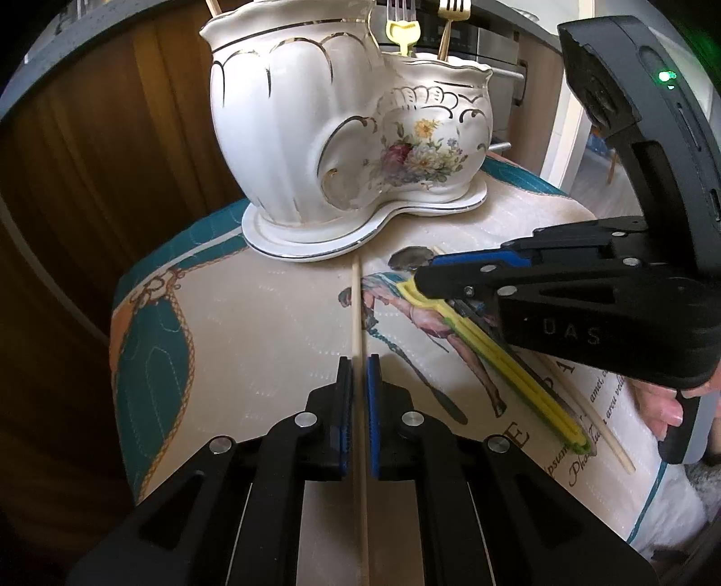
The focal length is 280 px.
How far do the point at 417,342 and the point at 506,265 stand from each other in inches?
2.28

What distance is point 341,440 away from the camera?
7.2 cm

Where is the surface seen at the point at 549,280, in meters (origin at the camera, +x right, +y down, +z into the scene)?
(0.068, -0.006, 0.084)

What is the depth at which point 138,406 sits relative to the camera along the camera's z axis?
0.366 ft

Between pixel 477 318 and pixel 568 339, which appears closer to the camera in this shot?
pixel 568 339

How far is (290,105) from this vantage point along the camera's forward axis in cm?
8.7

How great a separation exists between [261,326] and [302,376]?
3.9cm

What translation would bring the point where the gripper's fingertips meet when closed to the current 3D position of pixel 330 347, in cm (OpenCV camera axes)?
(-1.5, -1.0, 0.7)

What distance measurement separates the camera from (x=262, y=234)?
16.0cm

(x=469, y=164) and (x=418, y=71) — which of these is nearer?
(x=418, y=71)

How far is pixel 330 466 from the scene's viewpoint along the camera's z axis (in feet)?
0.210

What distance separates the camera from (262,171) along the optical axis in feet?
0.371

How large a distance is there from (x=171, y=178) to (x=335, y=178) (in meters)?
0.298

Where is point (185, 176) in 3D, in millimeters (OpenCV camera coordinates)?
(-231, -160, 289)

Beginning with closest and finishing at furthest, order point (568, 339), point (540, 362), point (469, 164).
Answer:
point (568, 339) < point (540, 362) < point (469, 164)

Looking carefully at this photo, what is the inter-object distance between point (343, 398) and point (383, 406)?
0.014 m

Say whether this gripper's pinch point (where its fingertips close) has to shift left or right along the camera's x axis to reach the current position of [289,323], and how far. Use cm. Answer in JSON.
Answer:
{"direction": "left", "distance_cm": 3.8}

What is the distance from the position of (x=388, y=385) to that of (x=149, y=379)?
136 millimetres

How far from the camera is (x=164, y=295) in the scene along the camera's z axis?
0.156m

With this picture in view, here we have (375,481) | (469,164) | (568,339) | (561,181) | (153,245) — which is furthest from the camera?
(561,181)

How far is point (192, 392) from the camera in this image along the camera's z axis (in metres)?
0.121

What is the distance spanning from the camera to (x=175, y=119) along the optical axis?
22.8cm

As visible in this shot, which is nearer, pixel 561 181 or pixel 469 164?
pixel 469 164

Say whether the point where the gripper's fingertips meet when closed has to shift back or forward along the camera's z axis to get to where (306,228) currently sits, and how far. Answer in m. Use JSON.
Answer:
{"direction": "forward", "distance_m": 0.019}

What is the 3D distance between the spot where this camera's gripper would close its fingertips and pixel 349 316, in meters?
0.031

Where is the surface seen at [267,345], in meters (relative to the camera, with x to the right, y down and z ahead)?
(-0.049, 0.025, 0.139)

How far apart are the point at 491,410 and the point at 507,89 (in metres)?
0.789
